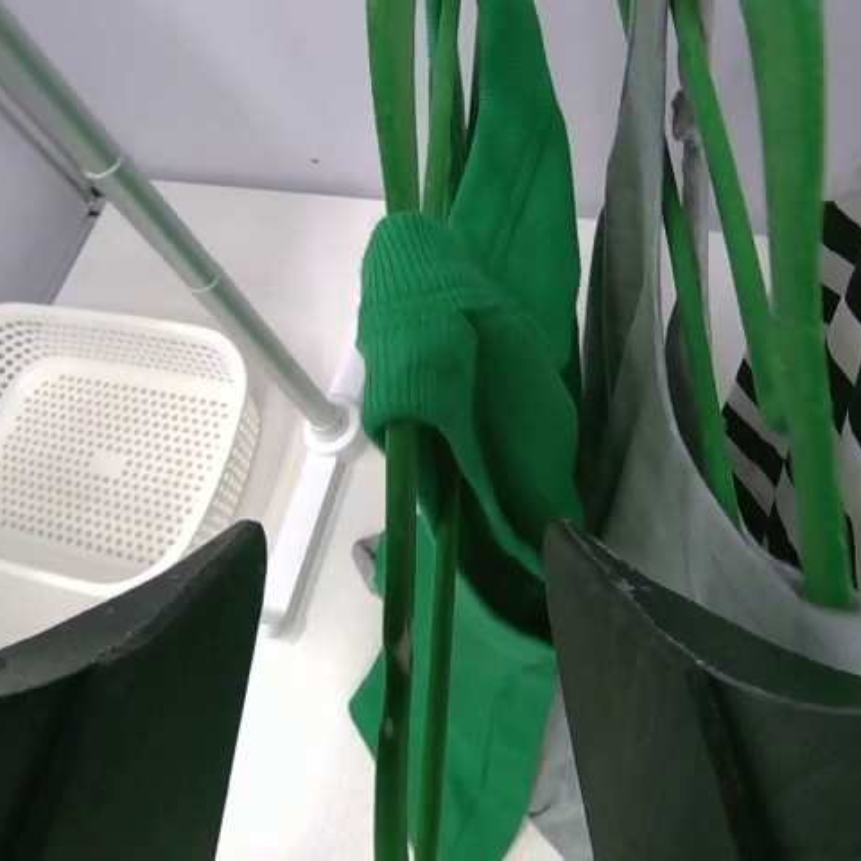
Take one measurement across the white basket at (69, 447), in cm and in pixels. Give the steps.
Physical size ≈ 24.8 cm
Edges: (33, 578), (101, 312)
Apparent size = √((101 - 33)² + (578 - 312)²) = 275 px
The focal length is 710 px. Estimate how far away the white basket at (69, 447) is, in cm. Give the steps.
Distance from the camera = focal length × physical size / apparent size = 710 × 24.8 / 275 = 64.0 cm
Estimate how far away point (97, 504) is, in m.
0.67
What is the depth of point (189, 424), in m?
0.68
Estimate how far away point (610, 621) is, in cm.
10.1
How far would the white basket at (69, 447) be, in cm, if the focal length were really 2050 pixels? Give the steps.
Distance from the camera = focal length × physical size / apparent size = 2050 × 24.8 / 275 = 184.9 cm
